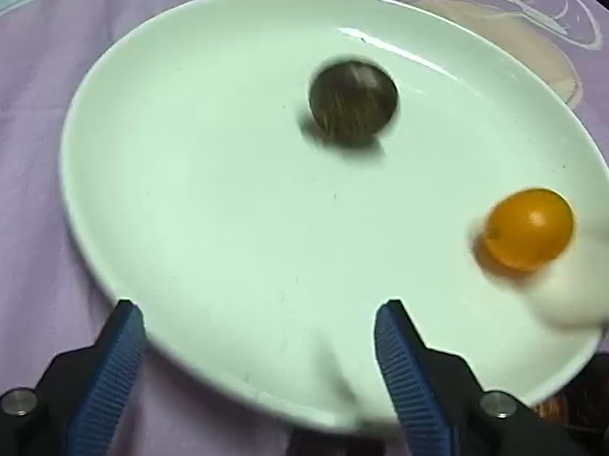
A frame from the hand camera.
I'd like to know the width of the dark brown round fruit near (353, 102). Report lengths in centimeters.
4.2 cm.
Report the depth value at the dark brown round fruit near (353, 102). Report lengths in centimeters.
21.7 cm.
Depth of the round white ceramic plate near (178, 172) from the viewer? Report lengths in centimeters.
21.1 cm.
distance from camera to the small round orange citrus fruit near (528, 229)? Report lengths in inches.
6.7 in.
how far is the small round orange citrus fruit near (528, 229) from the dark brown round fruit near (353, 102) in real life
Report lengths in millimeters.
95 mm.
